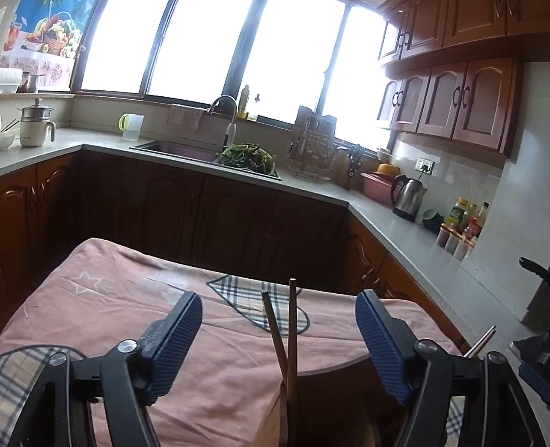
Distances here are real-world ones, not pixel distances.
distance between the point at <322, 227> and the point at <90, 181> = 1.25 m
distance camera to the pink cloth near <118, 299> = 0.36 m
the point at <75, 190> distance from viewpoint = 1.10 m
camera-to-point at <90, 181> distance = 1.12 m
